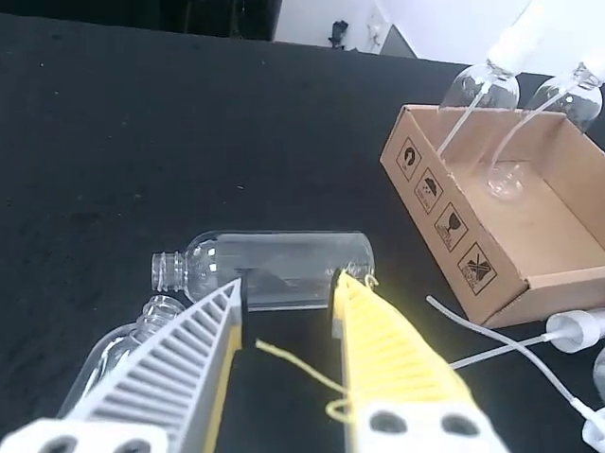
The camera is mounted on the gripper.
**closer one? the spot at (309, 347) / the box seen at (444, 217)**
the spot at (309, 347)

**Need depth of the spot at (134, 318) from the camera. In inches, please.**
8.6 in

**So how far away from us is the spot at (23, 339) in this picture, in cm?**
19.9 cm

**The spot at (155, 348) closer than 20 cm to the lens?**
yes

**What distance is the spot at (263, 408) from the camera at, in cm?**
20.9 cm

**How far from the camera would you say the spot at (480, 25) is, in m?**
1.072 m

